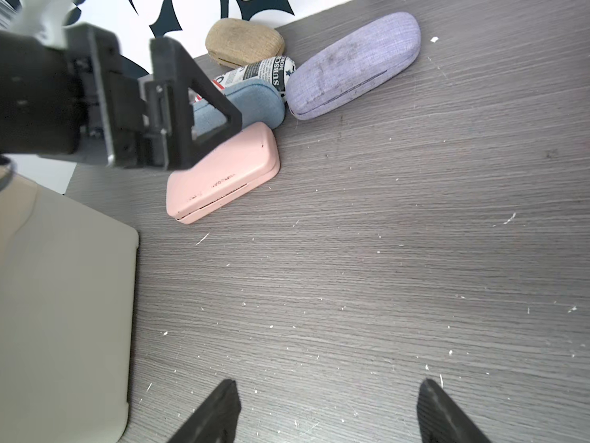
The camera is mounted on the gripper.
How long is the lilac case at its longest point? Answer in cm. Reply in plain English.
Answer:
It's 15.7cm long.
